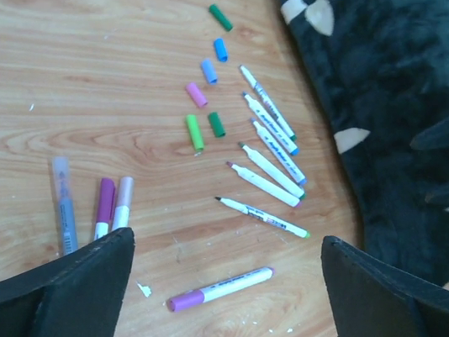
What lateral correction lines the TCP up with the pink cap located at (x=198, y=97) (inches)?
1.6in to the left.
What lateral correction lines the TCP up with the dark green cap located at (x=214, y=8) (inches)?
1.1in to the left.
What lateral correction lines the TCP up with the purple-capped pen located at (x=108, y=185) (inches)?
4.3in to the left.
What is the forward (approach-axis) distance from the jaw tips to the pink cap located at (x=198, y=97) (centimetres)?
26.3cm.
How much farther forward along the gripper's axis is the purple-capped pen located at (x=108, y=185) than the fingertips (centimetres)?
11.3cm.
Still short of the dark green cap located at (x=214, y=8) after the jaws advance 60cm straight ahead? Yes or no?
No.
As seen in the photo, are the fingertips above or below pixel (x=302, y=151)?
Below.
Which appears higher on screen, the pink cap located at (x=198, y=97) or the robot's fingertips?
The pink cap located at (x=198, y=97).
